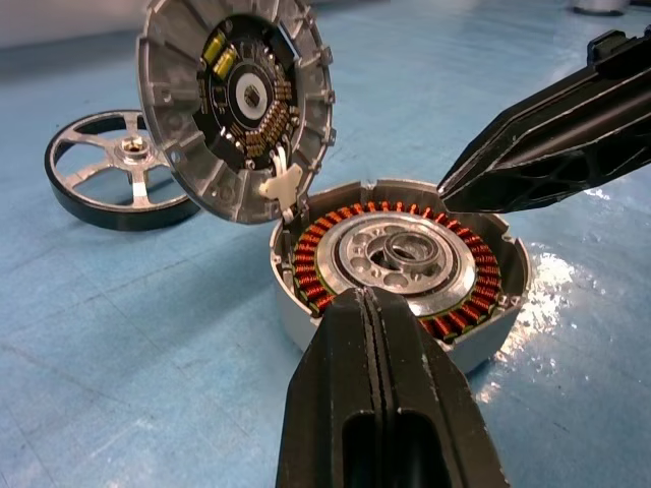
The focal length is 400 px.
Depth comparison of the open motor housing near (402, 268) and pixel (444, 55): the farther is pixel (444, 55).
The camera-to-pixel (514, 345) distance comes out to 6 in.
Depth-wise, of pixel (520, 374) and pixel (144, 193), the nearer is pixel (520, 374).
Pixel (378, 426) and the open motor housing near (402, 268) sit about 4 in from each other.
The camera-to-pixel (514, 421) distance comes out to 5 in.
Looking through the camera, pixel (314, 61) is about 7 in away.
